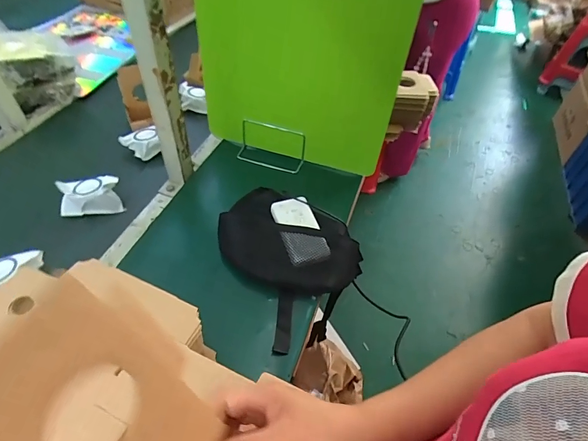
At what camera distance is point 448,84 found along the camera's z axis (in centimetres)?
222.7

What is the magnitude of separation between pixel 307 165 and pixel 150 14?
0.418 metres

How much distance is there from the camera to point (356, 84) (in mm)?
517

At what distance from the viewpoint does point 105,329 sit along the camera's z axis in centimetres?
46.5

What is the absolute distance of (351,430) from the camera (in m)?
0.308

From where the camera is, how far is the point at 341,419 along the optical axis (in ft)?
1.023

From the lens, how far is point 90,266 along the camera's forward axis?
1.645 feet

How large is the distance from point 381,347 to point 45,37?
134.6cm

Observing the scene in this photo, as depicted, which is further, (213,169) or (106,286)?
(213,169)

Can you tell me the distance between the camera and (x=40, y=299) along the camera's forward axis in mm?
461

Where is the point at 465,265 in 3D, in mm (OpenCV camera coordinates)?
(750, 196, 1615)

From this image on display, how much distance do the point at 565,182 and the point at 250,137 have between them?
1.987 m

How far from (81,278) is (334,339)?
0.957 metres

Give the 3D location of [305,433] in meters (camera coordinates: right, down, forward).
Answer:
(0.009, 0.176, 0.305)

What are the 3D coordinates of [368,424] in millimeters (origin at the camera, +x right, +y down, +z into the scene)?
(62, 171, 310)

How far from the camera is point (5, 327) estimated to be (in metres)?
0.438

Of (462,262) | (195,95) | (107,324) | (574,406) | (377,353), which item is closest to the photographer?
(574,406)

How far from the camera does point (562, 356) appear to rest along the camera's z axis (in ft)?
0.671

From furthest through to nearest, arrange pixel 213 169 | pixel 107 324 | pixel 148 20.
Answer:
pixel 213 169 → pixel 148 20 → pixel 107 324

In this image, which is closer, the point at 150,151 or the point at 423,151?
the point at 150,151

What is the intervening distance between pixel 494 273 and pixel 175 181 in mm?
1422

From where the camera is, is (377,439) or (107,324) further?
(107,324)

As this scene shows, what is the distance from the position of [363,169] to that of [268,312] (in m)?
0.373
